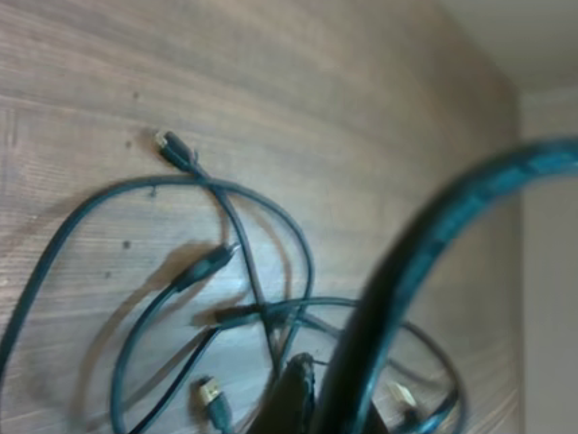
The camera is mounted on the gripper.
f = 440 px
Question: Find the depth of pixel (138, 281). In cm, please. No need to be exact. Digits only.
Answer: 26

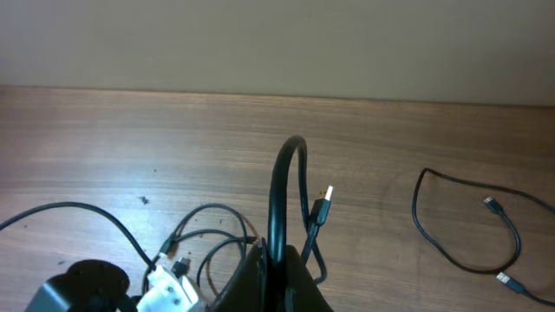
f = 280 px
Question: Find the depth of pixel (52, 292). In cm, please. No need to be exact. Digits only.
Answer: 23

